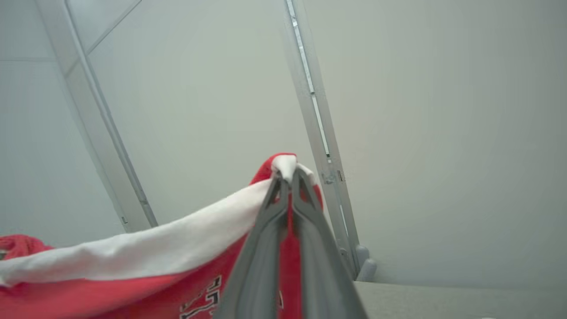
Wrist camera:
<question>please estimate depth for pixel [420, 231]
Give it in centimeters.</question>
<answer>Pixel [420, 231] lies at roughly 53.2 centimeters from the camera.</answer>
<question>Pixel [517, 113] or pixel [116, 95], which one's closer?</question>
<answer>Between pixel [116, 95] and pixel [517, 113], the one closer to the camera is pixel [517, 113].</answer>
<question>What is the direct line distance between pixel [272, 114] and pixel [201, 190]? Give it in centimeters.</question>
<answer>Straight-line distance, pixel [272, 114] to pixel [201, 190]: 40.5 centimeters.</answer>
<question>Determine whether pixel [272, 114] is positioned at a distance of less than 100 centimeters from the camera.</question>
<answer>Yes.</answer>
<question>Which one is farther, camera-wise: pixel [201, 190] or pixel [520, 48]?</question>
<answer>For pixel [201, 190] versus pixel [520, 48], the deeper object is pixel [201, 190].</answer>
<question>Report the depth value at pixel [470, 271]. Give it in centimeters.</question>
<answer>Along the camera's viewing axis, pixel [470, 271] is 50.7 centimeters out.</answer>
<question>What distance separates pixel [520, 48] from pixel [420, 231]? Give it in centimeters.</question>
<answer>Pixel [520, 48] and pixel [420, 231] sit about 42.0 centimeters from each other.</answer>
